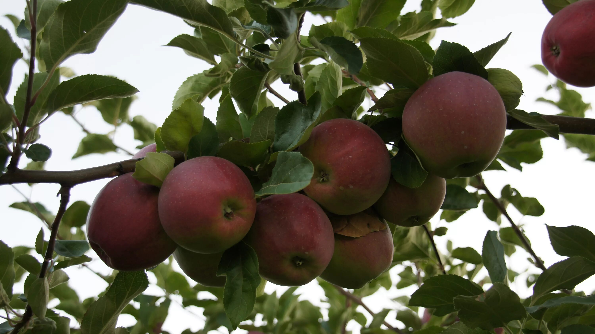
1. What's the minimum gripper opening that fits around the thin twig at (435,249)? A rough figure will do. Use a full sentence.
The thin twig at (435,249) is approximately 4 mm in width.
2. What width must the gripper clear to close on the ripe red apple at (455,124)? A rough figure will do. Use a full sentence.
The real-world width of the ripe red apple at (455,124) is close to 69 mm.
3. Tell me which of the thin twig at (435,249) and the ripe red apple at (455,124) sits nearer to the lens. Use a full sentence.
Between the thin twig at (435,249) and the ripe red apple at (455,124), the lens is nearest to the ripe red apple.
